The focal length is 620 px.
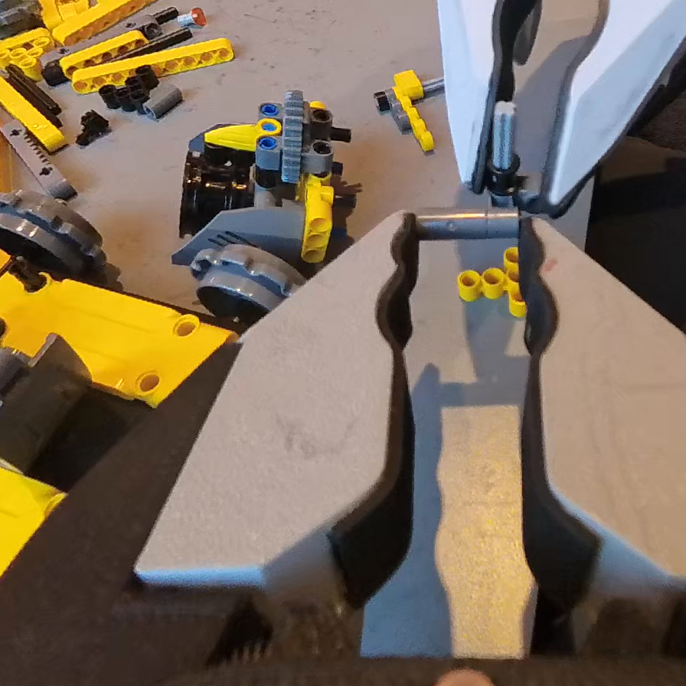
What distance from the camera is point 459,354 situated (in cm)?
19.4

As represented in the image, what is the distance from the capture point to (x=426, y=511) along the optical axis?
173 millimetres

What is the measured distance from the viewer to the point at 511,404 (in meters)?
0.18

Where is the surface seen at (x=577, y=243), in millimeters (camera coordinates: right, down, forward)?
(85, -36, 204)

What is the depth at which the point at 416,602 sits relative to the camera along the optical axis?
6.44 inches

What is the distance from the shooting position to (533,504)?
73 mm

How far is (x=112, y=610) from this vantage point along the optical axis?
2.74 inches

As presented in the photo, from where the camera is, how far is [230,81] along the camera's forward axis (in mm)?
289

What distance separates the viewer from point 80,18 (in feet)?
1.05

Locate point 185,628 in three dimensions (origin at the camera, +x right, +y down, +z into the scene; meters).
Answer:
(-0.013, 0.027, 0.067)

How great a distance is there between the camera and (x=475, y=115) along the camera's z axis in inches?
5.06

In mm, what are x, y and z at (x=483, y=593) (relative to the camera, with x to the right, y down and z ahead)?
(38, 63, 160)
